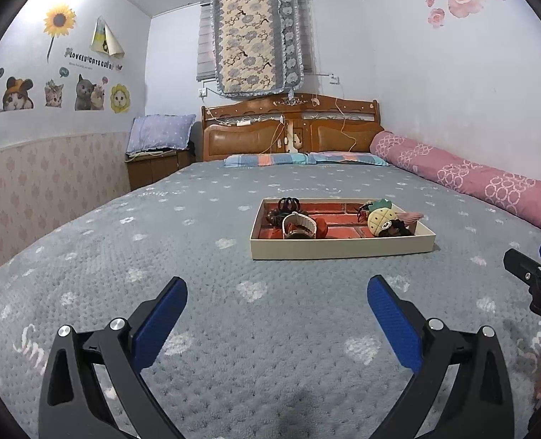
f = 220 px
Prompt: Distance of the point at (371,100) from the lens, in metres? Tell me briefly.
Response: The estimated depth of the point at (371,100) from the camera is 1.878 metres.

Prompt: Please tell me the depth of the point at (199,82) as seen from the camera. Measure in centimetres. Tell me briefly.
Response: The distance between the lens and the point at (199,82) is 187.8 centimetres.

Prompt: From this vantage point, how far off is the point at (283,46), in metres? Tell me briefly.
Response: From where the picture was taken, the point at (283,46) is about 1.669 metres away.

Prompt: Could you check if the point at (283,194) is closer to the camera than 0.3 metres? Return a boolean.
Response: False

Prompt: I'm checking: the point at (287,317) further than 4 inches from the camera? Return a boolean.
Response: True

